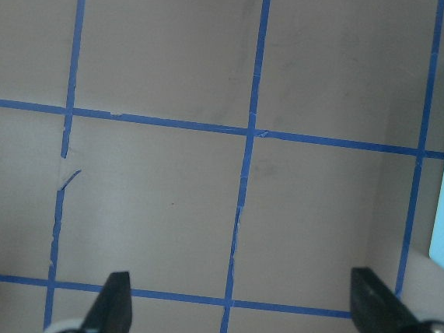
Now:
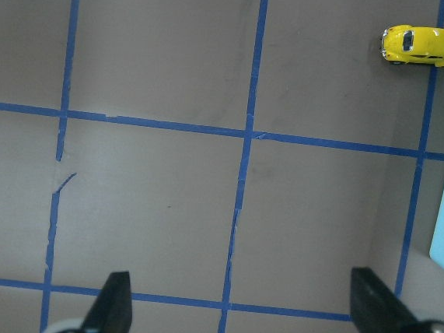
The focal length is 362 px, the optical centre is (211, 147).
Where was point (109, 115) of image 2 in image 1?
[113, 113]
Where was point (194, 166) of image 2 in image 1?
[197, 163]
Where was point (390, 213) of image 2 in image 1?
[390, 211]
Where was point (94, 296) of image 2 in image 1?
[96, 295]
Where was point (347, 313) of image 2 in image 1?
[347, 310]
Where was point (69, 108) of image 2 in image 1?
[74, 106]
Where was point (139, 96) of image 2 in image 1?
[143, 95]
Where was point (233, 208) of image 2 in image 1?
[236, 206]
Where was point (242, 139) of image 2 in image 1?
[244, 137]
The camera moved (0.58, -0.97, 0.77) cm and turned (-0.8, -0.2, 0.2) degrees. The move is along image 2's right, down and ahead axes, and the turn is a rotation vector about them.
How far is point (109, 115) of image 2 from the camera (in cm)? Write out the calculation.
Match in image 1: (113, 113)
Lens distortion: small
Corrected for the turn = (113, 113) rotated by (0.8, 0.2, -0.2) degrees = (114, 108)
Disparity in y = 108 - 115 = -7 px, too small to triangulate
Estimated depth ~ 47.7 cm
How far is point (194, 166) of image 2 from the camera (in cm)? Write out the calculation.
Match in image 1: (197, 163)
Lens distortion: small
Corrected for the turn = (197, 163) rotated by (0.8, 0.2, -0.2) degrees = (198, 158)
Disparity in y = 158 - 166 = -8 px, too small to triangulate
Estimated depth ~ 48.4 cm
